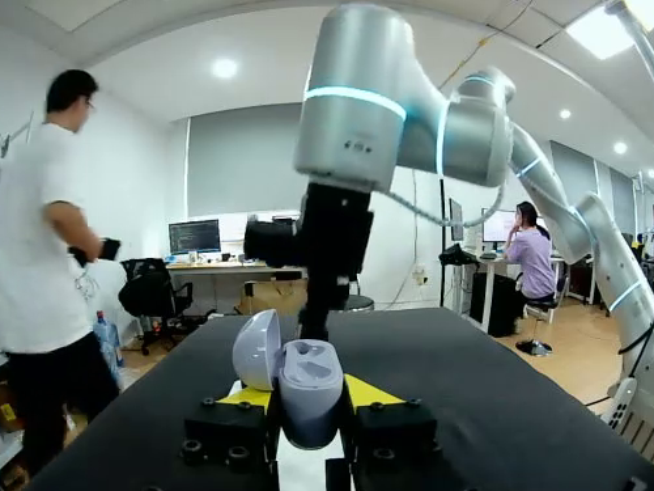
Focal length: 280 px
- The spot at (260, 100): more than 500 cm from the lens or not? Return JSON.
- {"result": false}
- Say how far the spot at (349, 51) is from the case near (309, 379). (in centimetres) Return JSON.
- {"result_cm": 23.7}
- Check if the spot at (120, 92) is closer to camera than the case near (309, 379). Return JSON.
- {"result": false}
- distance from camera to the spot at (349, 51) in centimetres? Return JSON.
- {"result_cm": 19.1}
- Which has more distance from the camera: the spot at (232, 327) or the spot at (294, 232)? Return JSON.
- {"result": "spot at (232, 327)"}
